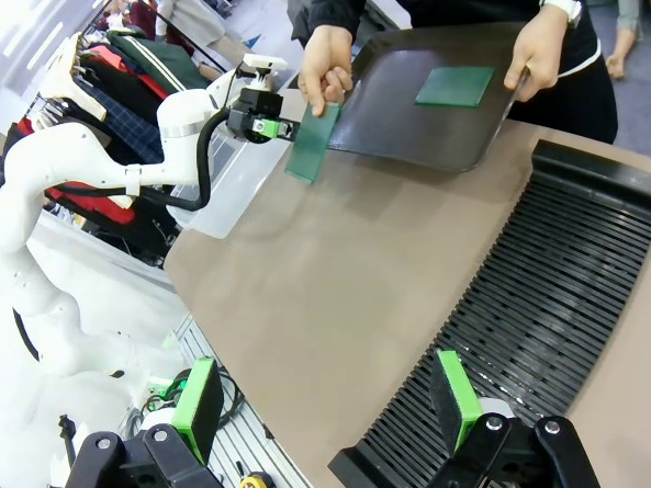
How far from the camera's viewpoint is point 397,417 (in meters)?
0.427

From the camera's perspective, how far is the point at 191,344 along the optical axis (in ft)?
3.354

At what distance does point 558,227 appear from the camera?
16.15 inches

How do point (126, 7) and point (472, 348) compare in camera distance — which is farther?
point (126, 7)

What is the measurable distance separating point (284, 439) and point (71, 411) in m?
1.320

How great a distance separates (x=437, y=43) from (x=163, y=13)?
280.2cm

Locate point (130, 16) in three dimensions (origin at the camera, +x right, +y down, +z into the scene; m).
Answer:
(-1.716, -2.022, 2.809)

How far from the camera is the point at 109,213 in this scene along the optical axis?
1985 millimetres

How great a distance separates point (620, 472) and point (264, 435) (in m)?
0.651

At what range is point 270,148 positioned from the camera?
85.4 cm

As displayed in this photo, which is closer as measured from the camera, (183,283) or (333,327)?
(333,327)

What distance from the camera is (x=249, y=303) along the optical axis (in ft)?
2.391

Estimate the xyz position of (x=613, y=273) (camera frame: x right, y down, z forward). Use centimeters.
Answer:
(30.6, 3.0, 34.3)

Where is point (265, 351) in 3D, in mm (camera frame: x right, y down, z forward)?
(-101, 181, 646)

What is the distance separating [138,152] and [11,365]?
1172mm

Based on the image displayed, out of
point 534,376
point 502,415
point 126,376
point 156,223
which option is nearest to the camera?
point 502,415

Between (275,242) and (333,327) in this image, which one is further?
(275,242)

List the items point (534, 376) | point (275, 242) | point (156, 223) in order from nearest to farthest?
point (534, 376) < point (275, 242) < point (156, 223)

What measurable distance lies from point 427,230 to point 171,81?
1.589 metres

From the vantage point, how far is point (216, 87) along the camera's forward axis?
64.0cm

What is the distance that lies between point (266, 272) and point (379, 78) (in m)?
0.426

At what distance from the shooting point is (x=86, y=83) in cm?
154.2

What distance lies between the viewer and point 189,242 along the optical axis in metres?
0.997
